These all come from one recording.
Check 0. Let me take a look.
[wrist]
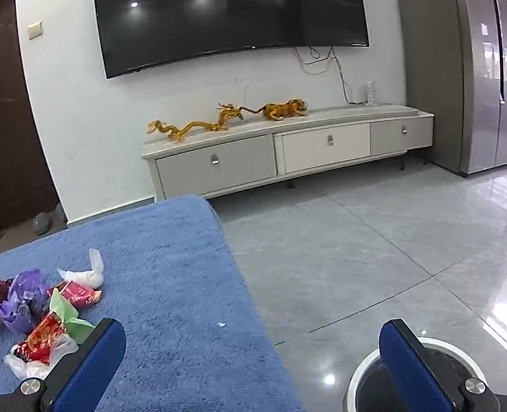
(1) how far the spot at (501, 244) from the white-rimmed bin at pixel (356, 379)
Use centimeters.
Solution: 113.8
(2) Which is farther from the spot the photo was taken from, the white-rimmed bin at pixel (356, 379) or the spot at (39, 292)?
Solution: white-rimmed bin at pixel (356, 379)
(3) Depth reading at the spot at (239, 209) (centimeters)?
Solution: 157.3
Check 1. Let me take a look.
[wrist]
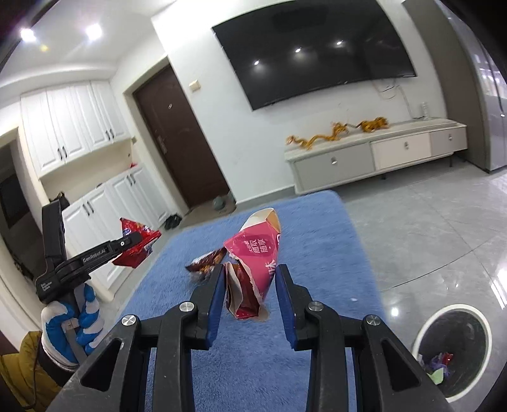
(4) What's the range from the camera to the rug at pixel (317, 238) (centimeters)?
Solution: 37.5
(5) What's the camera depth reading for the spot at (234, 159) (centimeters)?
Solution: 163.9
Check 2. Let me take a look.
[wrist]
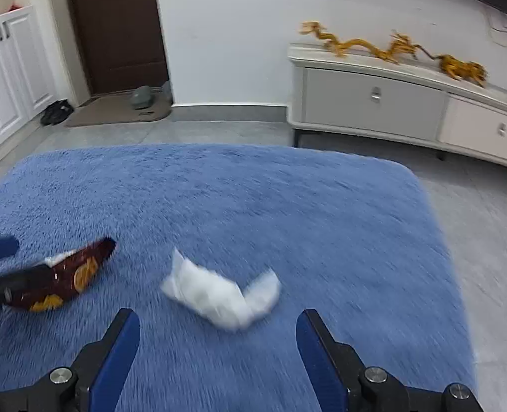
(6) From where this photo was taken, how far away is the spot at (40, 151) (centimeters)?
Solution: 147.0
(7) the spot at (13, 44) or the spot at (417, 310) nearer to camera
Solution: spot at (417, 310)
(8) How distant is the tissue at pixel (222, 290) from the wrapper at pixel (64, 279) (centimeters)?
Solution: 11.8
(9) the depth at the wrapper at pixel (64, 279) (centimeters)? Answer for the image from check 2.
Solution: 18.6
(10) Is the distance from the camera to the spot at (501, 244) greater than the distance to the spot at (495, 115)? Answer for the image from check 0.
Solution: no
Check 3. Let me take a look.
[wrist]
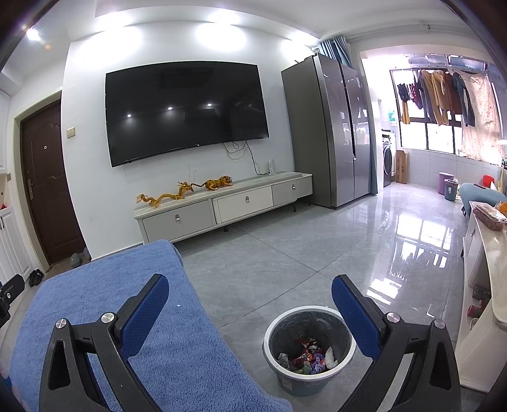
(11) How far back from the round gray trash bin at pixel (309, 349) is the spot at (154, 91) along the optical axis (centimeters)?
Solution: 72.6
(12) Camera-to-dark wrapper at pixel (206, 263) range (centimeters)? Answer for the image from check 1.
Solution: 41.1
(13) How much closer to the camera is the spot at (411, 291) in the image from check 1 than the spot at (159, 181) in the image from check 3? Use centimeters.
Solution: 99.4
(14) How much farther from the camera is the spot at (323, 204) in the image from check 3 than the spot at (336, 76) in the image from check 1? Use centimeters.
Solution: 101.5
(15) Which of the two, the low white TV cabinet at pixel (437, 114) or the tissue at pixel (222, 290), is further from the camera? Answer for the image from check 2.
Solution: low white TV cabinet
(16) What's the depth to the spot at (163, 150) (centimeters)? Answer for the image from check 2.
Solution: 35.5
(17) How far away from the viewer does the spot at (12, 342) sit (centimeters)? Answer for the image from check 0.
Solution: 27.4
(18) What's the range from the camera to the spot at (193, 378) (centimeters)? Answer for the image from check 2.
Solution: 15.6
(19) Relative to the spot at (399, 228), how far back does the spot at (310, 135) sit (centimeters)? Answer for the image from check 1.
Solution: 56.4
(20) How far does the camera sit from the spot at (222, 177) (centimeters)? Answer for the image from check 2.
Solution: 30.8
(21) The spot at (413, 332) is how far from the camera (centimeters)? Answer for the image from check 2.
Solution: 17.3
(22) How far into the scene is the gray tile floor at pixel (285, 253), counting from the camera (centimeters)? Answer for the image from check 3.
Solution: 132.6
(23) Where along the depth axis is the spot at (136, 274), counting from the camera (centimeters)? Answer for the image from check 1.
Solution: 163.5
